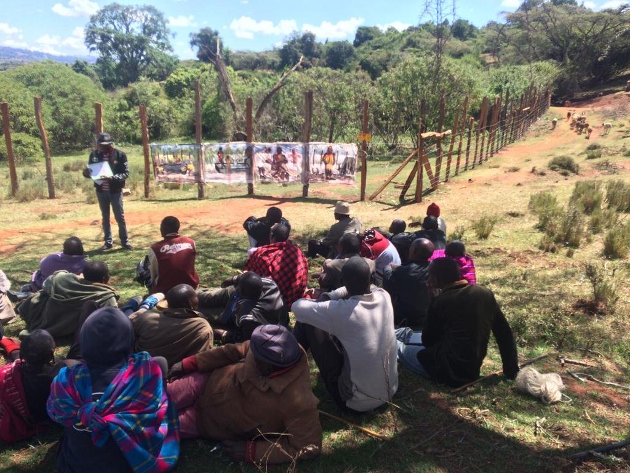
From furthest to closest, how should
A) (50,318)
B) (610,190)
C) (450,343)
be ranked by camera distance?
(610,190), (50,318), (450,343)

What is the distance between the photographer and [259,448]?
2.80 meters

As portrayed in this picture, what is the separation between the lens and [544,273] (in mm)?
6332

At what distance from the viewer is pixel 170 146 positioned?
13.1m

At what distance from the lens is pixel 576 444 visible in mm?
3006

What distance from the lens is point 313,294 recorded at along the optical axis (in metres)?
5.18

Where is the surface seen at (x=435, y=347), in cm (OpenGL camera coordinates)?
(98, -89, -365)

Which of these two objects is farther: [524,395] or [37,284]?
[37,284]

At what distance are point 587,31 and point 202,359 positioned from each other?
49.1 meters

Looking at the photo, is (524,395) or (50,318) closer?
(524,395)

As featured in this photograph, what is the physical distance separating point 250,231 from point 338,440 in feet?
12.8

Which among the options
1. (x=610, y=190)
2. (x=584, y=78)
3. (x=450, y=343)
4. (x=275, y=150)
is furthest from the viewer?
(x=584, y=78)

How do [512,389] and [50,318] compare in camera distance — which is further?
[50,318]

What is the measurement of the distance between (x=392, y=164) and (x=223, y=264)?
13059 mm

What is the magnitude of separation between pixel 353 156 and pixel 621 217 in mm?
6412

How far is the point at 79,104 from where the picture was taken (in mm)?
30453

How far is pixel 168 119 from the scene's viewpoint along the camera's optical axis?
34.4m

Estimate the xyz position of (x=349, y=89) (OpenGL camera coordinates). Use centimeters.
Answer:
(174, 750, -2303)

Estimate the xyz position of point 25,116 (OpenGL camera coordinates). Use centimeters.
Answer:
(-1426, 589, -2220)

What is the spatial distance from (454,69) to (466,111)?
339 inches

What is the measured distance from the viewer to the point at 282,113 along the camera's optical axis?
82.4 ft

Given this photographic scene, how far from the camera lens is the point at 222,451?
2939 mm

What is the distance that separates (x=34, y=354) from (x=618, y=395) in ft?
14.3
